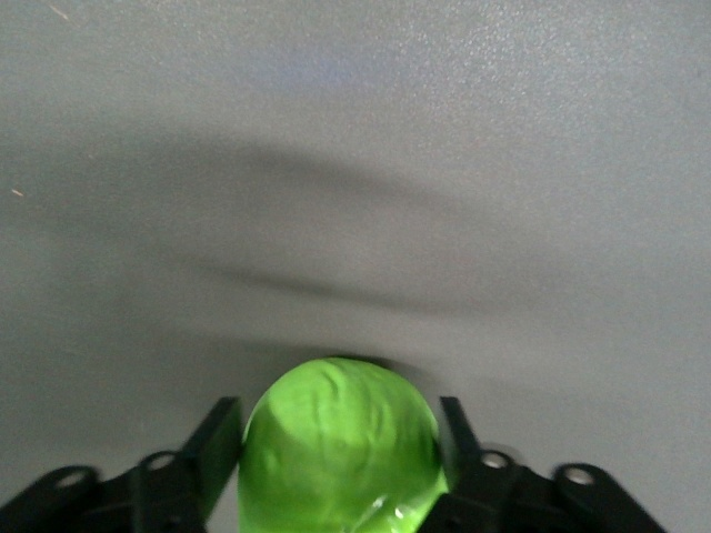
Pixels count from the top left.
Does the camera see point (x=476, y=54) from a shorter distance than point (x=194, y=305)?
Yes.
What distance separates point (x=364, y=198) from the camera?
15.7 centimeters.
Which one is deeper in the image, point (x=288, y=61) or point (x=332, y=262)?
Point (x=332, y=262).
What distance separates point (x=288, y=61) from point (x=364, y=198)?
5.2 centimeters.
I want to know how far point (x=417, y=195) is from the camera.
15.8 centimeters.
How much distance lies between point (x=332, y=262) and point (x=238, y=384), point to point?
6.6 centimeters.
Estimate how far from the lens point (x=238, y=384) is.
17.9 centimeters.
